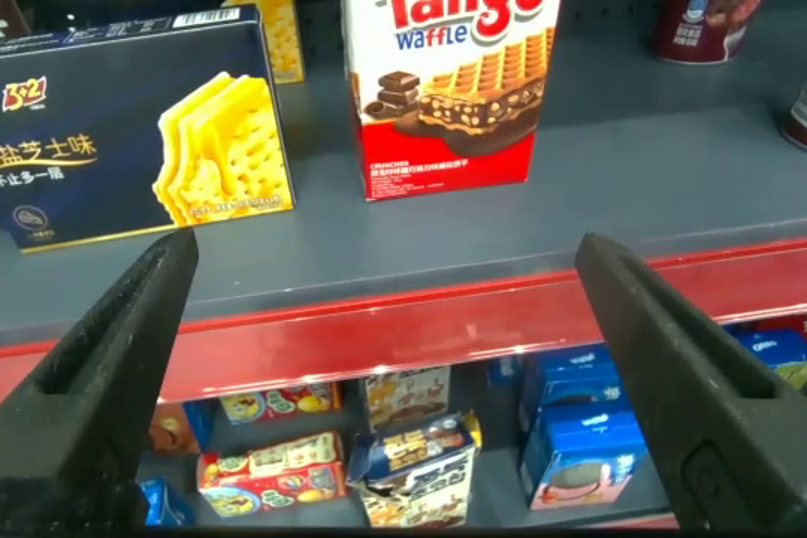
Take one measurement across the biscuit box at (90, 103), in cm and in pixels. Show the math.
Physical size ≈ 10.9 cm
Endpoints: (80, 30), (111, 237)
Size in the image = √((111 − 80)² + (237 − 30)²) = 209 px
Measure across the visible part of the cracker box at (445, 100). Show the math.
Physical size ≈ 10.0 cm
Endpoints: (354, 100), (543, 100)
Size in the image = 543 − 354 = 189 px
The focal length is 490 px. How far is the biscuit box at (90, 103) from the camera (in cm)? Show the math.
Depth = focal length × physical size ÷ size in the image = 490 × 10.9 ÷ 209 = 25.6 cm
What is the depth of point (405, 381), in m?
0.59
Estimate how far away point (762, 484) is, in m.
0.07
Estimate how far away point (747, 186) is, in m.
0.28
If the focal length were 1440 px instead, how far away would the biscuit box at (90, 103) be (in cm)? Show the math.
Depth = focal length × physical size ÷ size in the image = 1440 × 10.9 ÷ 209 = 75.1 cm
